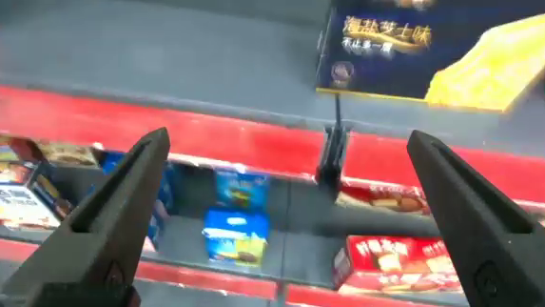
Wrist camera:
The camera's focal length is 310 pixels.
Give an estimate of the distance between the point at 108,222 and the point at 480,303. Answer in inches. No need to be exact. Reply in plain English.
The 3D distance between the point at 108,222 and the point at 480,303 comes to 4 inches.
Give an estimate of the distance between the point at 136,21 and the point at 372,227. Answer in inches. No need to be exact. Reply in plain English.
The 3D distance between the point at 136,21 and the point at 372,227 comes to 21 inches.
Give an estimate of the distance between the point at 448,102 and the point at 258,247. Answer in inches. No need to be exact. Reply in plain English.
The 3D distance between the point at 448,102 and the point at 258,247 comes to 14 inches.
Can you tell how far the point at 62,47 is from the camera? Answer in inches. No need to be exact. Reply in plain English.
By my estimate, the point at 62,47 is 11 inches from the camera.
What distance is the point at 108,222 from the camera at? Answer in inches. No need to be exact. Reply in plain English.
The point at 108,222 is at a depth of 3 inches.
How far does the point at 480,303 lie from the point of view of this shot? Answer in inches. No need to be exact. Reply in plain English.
The distance between the lens and the point at 480,303 is 3 inches.
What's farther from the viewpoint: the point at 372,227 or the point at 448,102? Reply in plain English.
Ranking the point at 372,227 and the point at 448,102 by depth, the farther comes out as the point at 372,227.
